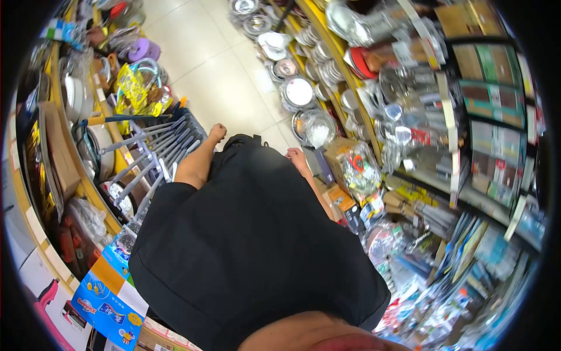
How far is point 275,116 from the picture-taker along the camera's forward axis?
1395mm

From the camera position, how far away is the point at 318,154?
4.111 feet

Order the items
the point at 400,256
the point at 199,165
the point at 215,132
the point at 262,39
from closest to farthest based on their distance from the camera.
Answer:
the point at 199,165 → the point at 215,132 → the point at 400,256 → the point at 262,39

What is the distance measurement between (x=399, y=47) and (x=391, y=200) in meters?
0.887

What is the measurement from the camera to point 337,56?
0.738 metres

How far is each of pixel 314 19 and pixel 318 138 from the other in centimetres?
83.8

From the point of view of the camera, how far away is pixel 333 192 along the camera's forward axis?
129.1cm

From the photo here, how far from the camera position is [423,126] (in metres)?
0.591

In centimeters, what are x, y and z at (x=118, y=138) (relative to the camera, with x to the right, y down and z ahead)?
(-71.2, -17.1, 56.1)

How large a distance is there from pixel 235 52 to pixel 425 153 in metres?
1.490

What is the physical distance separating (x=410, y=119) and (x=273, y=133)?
1002 mm

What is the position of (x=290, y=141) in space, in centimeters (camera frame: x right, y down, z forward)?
(12.2, -28.1, 143.2)

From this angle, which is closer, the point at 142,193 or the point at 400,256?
the point at 142,193

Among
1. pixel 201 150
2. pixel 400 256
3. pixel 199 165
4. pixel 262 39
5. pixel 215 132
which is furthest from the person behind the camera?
pixel 262 39

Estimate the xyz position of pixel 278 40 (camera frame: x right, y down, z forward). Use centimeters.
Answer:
(2.0, -95.5, 100.5)

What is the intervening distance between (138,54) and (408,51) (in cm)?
157.0

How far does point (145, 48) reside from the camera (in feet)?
2.556

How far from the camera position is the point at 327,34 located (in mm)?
683

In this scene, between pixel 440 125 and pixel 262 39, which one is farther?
pixel 262 39

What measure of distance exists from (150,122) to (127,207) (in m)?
0.785

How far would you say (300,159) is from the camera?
660 mm

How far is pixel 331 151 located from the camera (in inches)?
47.24
